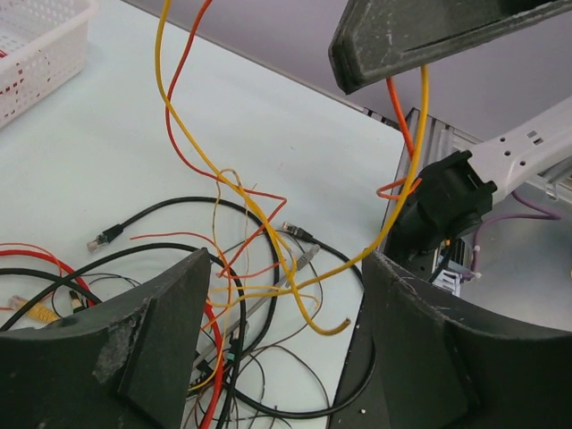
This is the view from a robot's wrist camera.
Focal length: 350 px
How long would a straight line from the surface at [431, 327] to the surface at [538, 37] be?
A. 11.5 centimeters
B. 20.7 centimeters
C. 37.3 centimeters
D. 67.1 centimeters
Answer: D.
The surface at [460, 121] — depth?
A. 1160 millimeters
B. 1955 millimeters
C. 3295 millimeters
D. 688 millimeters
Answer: D.
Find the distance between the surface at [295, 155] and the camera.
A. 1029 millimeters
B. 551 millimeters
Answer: B.
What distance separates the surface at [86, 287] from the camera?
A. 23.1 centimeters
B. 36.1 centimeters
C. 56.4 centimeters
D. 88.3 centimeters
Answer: B.
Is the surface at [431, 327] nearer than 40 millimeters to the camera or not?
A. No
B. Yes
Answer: A.
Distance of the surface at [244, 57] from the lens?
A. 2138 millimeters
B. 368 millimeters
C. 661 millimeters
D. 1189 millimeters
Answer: C.
